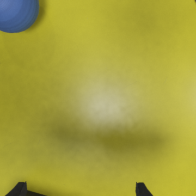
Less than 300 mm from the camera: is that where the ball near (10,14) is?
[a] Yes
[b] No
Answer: [a]
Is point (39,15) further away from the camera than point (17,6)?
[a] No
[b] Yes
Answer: [b]
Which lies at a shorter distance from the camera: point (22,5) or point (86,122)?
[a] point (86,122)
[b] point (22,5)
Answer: [b]
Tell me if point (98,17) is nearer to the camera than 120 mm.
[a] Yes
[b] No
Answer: [b]
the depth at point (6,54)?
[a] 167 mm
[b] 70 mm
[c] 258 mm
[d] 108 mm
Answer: [c]
